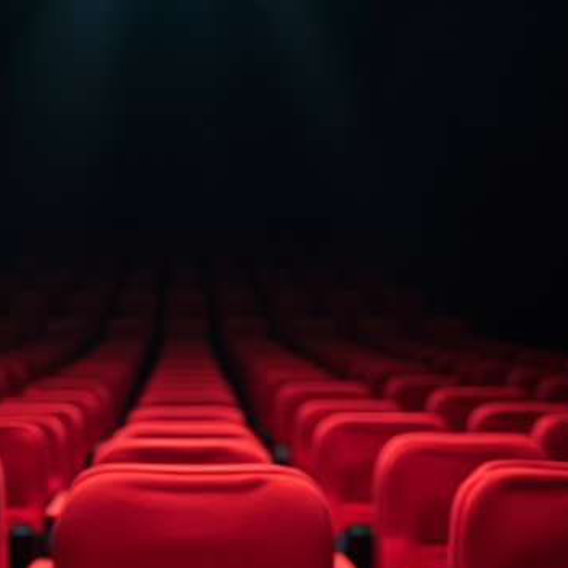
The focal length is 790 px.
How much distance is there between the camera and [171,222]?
52.7ft

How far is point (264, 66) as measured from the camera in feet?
54.3

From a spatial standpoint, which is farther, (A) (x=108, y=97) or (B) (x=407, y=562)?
(A) (x=108, y=97)

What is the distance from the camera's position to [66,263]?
40.3 ft

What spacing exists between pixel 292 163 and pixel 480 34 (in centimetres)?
493

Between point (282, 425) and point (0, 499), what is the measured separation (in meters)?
2.01

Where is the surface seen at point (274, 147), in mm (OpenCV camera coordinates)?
(-228, -2813, 16765)

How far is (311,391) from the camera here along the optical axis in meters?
3.54

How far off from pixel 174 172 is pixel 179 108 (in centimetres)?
134

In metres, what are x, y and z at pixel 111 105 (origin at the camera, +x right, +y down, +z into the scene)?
(-3.57, -3.69, 16.40)

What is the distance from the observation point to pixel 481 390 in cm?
334

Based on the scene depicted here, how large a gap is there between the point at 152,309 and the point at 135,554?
8892 millimetres

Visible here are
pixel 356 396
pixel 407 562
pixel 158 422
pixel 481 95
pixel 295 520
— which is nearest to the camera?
pixel 295 520

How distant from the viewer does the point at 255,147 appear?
16.8m

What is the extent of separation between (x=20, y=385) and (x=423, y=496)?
347cm

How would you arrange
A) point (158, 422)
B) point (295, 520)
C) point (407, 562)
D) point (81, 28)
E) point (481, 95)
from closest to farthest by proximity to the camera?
point (295, 520) → point (407, 562) → point (158, 422) → point (481, 95) → point (81, 28)

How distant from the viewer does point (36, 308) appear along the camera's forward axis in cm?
956

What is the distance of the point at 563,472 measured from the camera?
1.43 metres

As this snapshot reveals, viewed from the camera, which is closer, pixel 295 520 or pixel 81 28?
pixel 295 520

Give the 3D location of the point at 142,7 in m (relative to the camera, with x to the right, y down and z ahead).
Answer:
(-2.90, -5.62, 16.34)

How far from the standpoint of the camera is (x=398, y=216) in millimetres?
14718

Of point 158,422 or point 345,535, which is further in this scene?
point 158,422

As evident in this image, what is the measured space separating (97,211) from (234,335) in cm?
850
